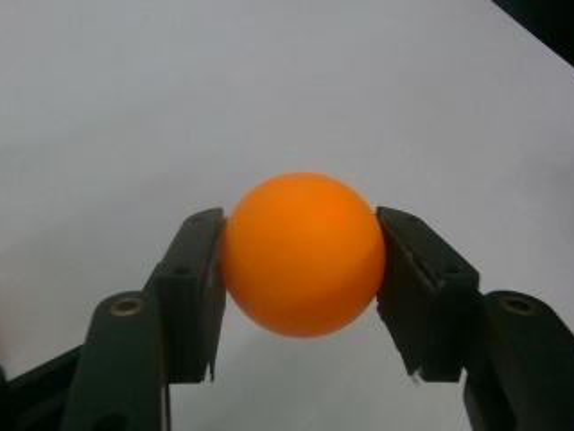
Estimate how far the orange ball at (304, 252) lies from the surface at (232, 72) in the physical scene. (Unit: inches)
9.3
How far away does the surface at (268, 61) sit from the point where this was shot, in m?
0.302
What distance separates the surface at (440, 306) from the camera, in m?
0.070
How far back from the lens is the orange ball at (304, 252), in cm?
8.0
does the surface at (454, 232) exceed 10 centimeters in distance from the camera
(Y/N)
Y
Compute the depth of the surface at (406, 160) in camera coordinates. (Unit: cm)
29.3
